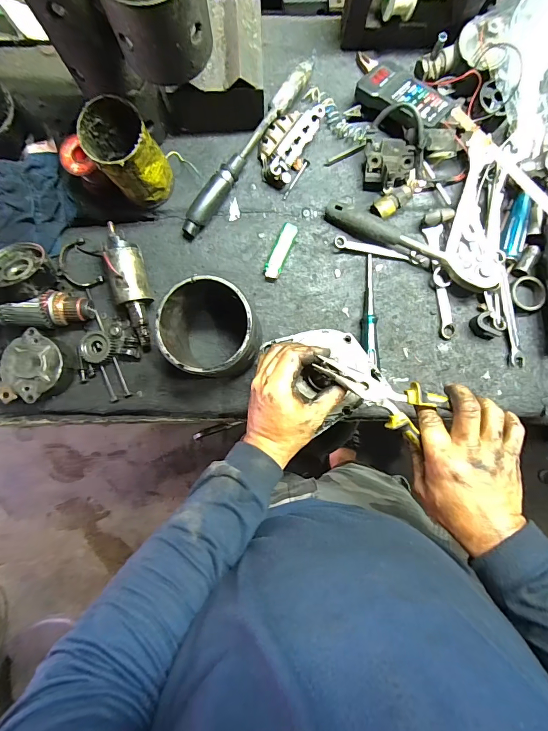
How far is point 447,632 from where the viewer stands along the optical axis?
219 mm

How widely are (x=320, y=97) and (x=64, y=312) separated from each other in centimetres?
46.5

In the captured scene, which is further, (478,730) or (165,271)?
(165,271)

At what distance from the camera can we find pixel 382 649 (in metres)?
0.207

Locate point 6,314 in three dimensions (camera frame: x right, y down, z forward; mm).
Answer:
(-341, -65, 457)

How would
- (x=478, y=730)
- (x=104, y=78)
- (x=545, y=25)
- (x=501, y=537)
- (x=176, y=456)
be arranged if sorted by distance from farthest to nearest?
(x=176, y=456), (x=545, y=25), (x=104, y=78), (x=501, y=537), (x=478, y=730)

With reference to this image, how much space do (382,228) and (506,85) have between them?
227 mm

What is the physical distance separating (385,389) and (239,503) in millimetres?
189

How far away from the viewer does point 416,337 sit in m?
0.499

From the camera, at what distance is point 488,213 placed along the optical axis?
492 mm

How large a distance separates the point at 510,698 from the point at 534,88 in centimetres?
62.2

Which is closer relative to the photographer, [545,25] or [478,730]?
[478,730]

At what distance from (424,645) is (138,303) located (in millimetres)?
453

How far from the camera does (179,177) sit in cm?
50.7

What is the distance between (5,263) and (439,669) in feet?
1.958

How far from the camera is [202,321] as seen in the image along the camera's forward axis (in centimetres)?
51.8

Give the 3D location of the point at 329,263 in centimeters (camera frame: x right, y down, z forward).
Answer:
(7.8, -14.3, 50.4)

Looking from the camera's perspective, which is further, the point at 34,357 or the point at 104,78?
the point at 34,357

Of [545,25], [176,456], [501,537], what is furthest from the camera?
[176,456]

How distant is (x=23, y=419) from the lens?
0.521m

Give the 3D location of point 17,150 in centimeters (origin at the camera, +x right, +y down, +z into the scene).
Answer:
(-32.1, -27.0, 45.0)

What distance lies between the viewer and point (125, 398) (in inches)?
19.62

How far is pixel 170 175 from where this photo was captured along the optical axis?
0.488 m
